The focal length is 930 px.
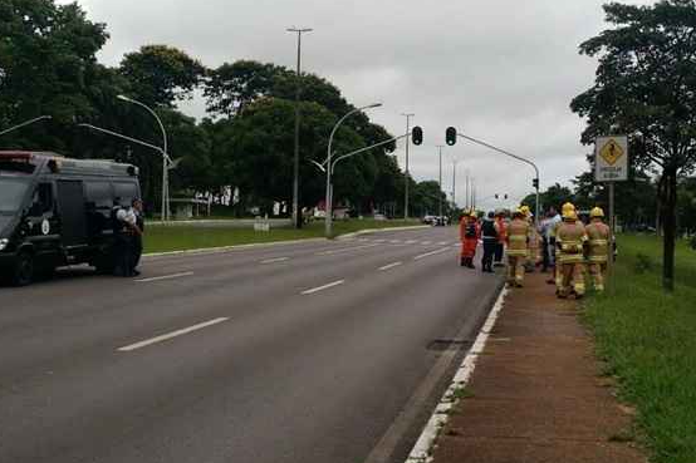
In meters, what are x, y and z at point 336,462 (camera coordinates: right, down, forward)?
(-0.07, 1.45, 5.89)

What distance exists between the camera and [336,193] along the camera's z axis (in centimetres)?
6351

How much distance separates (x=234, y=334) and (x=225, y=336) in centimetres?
25

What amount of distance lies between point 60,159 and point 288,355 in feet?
34.1

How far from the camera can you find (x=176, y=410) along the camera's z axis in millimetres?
7187

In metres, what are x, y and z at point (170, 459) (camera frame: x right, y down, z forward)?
(-1.10, 1.42, 5.82)

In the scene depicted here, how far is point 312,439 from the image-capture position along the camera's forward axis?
6432 millimetres

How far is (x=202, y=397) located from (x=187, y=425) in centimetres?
102

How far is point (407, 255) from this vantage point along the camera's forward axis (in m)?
33.5

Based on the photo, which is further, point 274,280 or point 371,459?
point 274,280

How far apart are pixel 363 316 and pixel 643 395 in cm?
681

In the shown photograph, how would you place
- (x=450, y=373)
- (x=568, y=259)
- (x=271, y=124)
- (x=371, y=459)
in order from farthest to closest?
(x=271, y=124), (x=568, y=259), (x=450, y=373), (x=371, y=459)

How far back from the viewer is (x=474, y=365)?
9415 millimetres

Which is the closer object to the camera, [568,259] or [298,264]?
[568,259]

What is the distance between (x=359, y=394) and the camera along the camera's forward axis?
8051 millimetres

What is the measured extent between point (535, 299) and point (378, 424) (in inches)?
414

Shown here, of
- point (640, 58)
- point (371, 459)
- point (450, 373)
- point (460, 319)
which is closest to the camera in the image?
point (371, 459)

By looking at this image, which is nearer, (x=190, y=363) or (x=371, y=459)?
(x=371, y=459)

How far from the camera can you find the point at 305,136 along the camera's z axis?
2367 inches

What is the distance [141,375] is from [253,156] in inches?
2001

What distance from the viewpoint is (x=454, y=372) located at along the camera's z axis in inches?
366

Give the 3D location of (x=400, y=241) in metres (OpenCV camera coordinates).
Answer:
(2.75, 0.53, 49.25)

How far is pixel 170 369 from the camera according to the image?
897 cm
